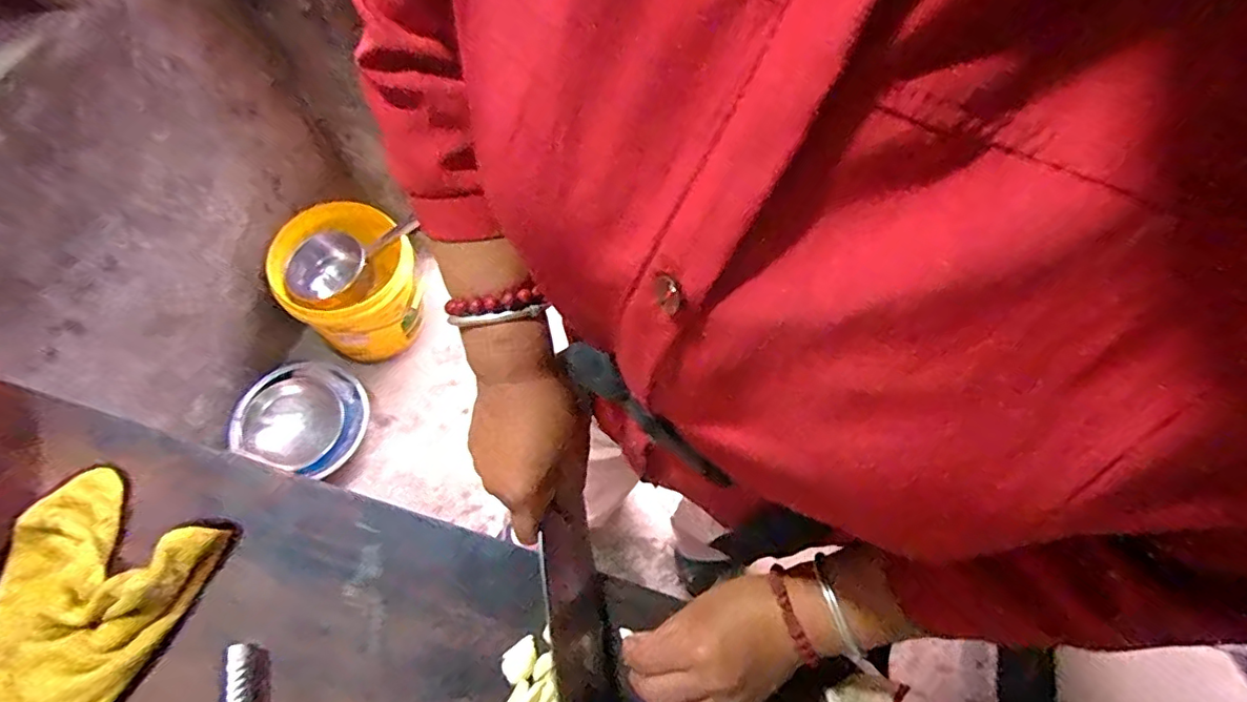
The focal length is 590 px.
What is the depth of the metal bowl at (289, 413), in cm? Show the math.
Endpoints: (229, 420), (369, 420)
Real size: about 29.0 cm
Size in the image = 369 - 229 = 140 px
Depth = focal length * real size / size in the image = 590 * 29.0 / 140 = 122.2 cm
